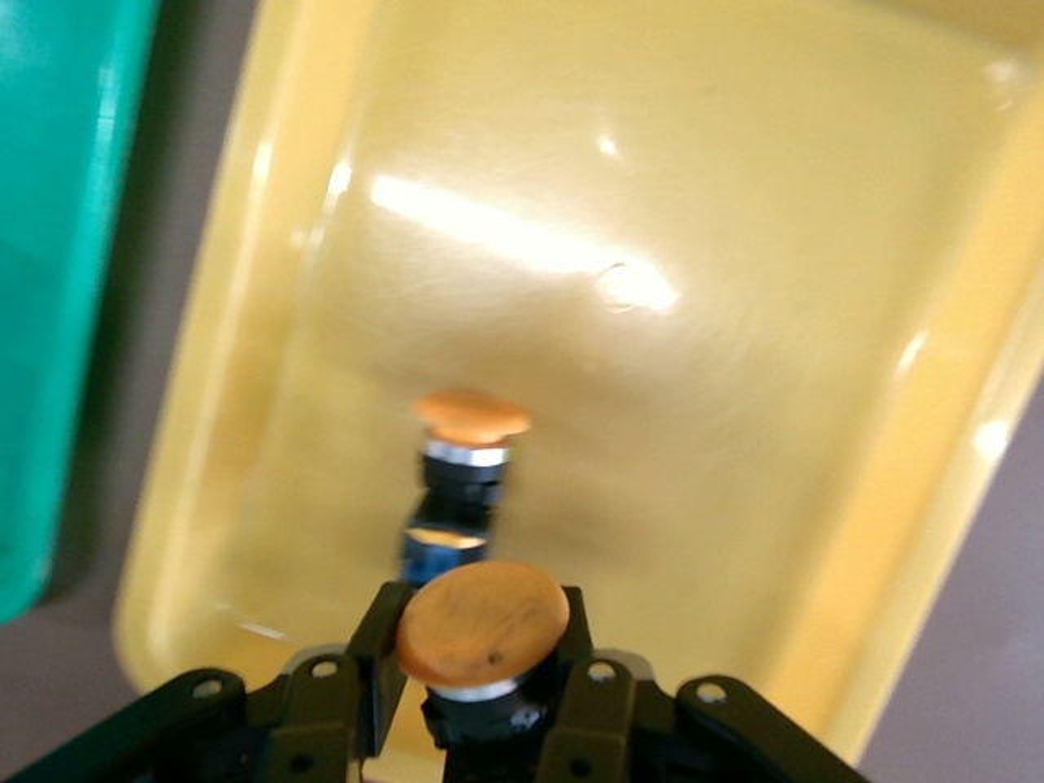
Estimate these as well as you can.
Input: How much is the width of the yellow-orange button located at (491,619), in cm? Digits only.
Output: 3.7
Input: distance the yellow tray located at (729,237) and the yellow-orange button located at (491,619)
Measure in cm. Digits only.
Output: 15.5
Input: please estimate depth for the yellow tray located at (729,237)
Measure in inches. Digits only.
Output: 8.7
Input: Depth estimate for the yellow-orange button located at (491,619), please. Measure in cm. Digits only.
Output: 13.5
